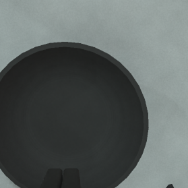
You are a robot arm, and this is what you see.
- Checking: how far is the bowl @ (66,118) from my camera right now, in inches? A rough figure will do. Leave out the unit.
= 7
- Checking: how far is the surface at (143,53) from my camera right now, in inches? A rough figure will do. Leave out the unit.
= 7
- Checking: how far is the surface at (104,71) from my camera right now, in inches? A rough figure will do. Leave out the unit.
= 7
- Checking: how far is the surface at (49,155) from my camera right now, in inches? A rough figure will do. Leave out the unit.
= 7
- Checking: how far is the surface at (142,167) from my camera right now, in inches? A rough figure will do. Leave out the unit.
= 7
